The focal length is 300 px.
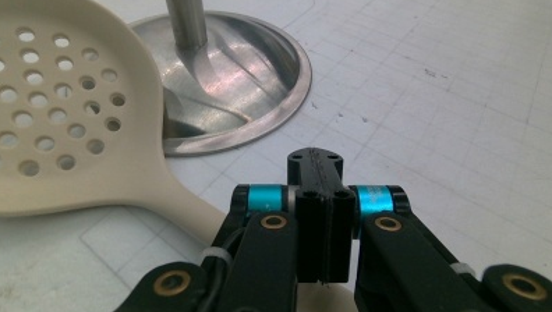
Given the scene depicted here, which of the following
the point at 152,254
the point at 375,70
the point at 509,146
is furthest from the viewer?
the point at 375,70

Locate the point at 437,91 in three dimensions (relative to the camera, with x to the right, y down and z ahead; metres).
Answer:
(0.105, -0.042, 0.194)

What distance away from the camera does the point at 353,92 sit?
0.620ft

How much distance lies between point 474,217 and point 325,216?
0.102 m

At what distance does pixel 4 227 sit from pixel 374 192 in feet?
0.473

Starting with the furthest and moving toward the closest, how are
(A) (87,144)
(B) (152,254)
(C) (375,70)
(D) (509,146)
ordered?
(C) (375,70), (D) (509,146), (A) (87,144), (B) (152,254)

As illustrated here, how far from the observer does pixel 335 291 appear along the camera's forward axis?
0.094 m

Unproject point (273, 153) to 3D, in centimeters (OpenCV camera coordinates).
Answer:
(-0.1, -0.1, 15.4)

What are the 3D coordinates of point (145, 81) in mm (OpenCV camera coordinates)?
(-64, -37, 151)

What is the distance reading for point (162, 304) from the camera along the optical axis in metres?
0.048

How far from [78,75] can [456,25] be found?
27.8 cm

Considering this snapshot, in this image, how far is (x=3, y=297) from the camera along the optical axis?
108 mm

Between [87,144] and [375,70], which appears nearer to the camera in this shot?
[87,144]

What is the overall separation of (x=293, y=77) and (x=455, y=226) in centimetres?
12.2

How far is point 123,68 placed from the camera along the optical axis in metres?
0.151

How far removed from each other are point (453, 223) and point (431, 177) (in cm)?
2.5

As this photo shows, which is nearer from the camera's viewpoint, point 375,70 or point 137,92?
point 137,92

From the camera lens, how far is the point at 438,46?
0.752 ft

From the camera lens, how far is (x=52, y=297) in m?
0.108

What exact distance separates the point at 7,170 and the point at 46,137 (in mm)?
19

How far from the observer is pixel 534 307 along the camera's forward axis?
4.6cm

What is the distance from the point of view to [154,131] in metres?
0.147

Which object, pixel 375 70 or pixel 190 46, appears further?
pixel 375 70
